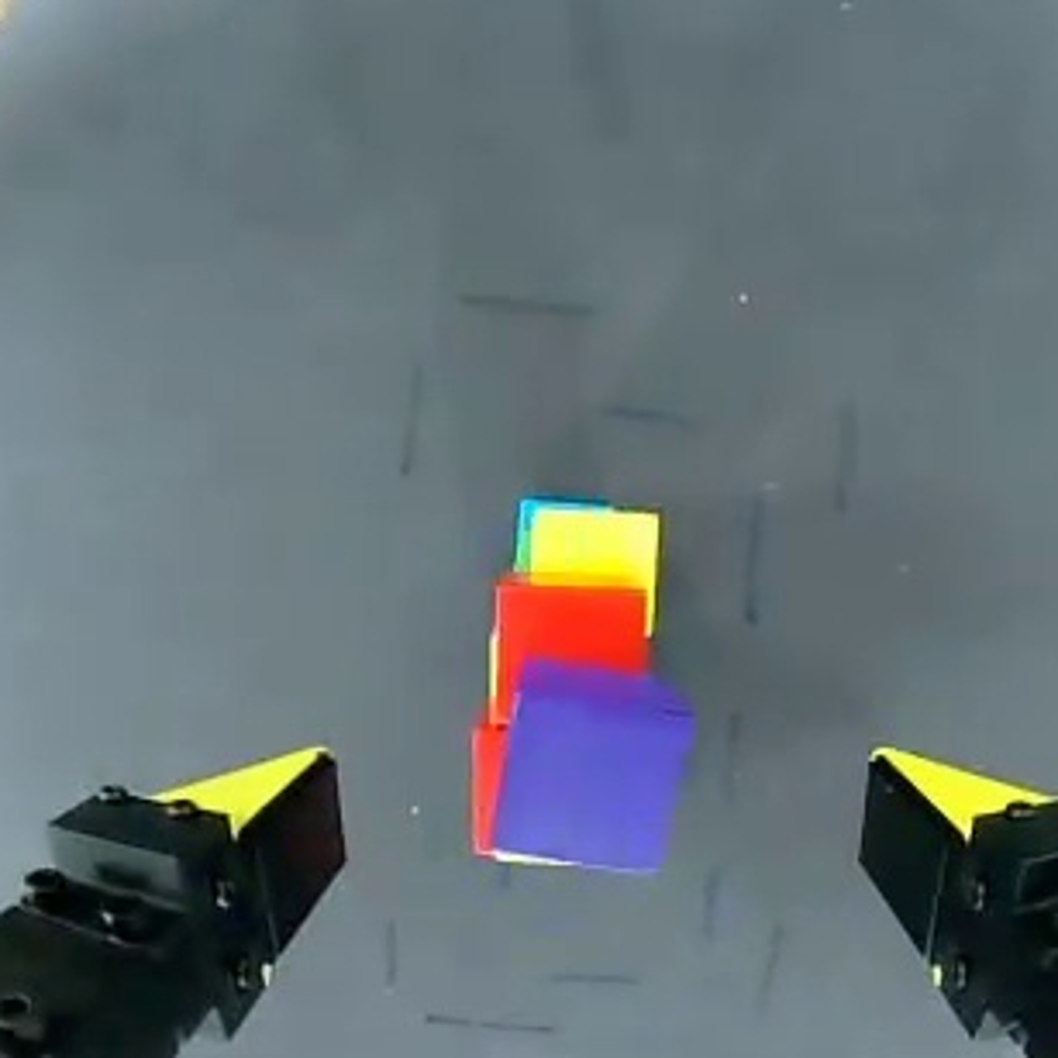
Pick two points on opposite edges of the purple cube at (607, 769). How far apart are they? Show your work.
Physical span ≈ 3.1 cm
Edges: (509, 753), (679, 781)
Apparent span = √((679 − 509)² + (781 − 753)²) = 172 px
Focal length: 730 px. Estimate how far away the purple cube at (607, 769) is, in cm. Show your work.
Depth = focal length × physical span / apparent span = 730 × 3.1 / 172 = 13.2 cm
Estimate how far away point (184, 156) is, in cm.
25.0
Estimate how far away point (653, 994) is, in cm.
25.6
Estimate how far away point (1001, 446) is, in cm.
27.2
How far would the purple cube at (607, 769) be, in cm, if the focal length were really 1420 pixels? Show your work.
Depth = focal length × physical span / apparent span = 1420 × 3.1 / 172 = 25.6 cm
